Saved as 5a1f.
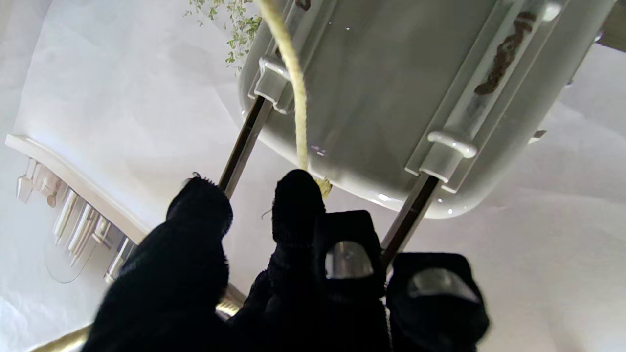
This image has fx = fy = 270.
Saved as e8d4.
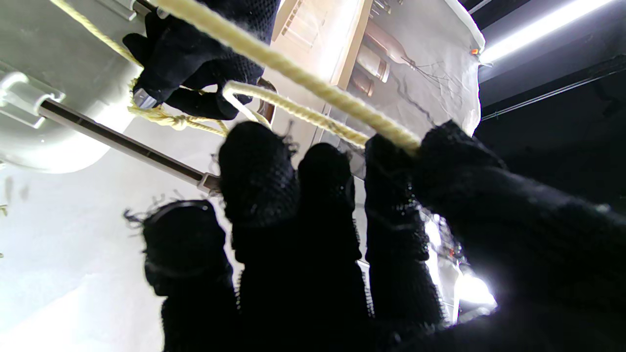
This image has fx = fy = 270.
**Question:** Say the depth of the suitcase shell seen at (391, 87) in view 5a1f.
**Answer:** 15.0 cm

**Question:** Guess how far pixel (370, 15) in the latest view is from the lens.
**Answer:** 75.3 cm

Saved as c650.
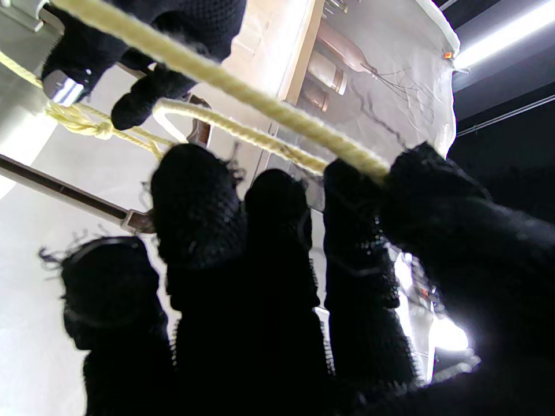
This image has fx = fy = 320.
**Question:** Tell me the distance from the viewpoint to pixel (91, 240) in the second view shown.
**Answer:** 40.6 cm

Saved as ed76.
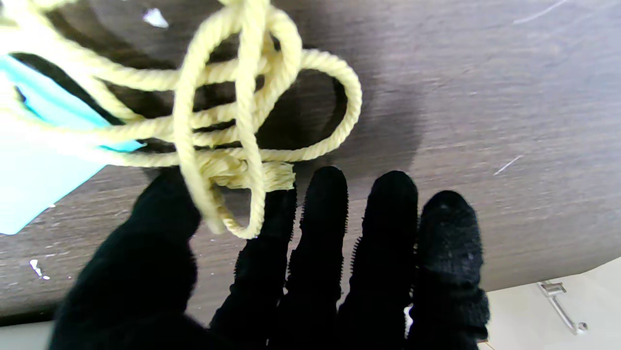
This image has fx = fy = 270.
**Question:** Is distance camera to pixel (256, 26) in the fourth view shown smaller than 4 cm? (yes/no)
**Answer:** No

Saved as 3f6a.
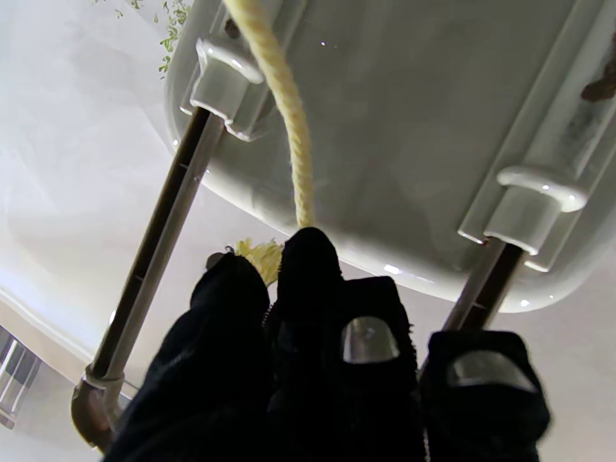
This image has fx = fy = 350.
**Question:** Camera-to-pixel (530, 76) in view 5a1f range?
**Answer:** 14.1 cm

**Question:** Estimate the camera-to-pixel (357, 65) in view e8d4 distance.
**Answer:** 69.9 cm

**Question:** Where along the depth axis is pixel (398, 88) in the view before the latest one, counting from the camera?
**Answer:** 9.8 cm

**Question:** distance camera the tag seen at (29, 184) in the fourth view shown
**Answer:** 10.1 cm

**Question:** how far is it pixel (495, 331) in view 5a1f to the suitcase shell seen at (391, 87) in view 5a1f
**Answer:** 38.1 cm

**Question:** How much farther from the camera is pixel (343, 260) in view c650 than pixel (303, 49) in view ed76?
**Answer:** 3.5 cm

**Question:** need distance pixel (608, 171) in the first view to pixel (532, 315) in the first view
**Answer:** 20.1 cm

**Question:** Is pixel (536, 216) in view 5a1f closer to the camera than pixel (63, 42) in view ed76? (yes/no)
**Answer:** No

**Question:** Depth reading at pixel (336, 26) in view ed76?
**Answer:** 7.8 cm

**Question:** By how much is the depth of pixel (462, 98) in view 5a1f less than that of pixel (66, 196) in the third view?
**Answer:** 4.9 cm

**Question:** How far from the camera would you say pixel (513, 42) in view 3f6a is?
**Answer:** 11.1 cm

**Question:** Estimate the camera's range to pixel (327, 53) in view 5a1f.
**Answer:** 15.2 cm

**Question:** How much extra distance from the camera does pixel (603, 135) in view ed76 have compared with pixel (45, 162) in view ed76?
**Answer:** 4.6 cm

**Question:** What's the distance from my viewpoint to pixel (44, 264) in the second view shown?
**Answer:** 37.5 cm

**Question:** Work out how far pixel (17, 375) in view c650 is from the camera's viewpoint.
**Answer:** 38.7 cm

